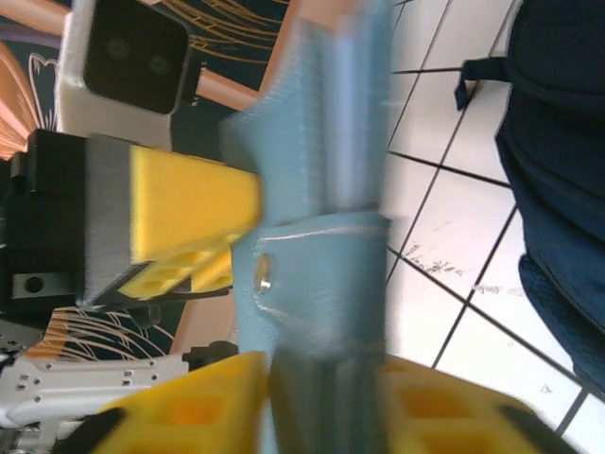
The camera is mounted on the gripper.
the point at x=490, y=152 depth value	32.3 cm
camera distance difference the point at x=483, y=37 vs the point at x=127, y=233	25.4 cm
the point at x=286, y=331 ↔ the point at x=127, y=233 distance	5.7 cm
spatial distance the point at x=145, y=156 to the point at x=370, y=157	6.8 cm
